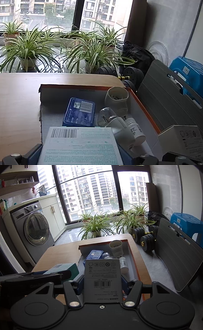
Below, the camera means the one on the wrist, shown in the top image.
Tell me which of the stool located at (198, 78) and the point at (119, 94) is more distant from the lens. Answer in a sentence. Between the stool located at (198, 78) and the point at (119, 94), the more distant from the lens is the stool located at (198, 78).
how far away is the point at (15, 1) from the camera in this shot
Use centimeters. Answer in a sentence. The z-distance from the camera to the point at (15, 1) is 150.4 centimeters.
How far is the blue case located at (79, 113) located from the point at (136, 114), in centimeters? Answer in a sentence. Between the blue case located at (79, 113) and the point at (136, 114), the distance is 14.8 centimeters.
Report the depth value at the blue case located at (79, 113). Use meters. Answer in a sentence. The distance between the lens and the blue case located at (79, 113) is 0.321 meters.
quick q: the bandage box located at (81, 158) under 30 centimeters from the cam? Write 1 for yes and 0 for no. 1
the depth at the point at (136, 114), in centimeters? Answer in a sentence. The distance from the camera to the point at (136, 114) is 39.2 centimeters.
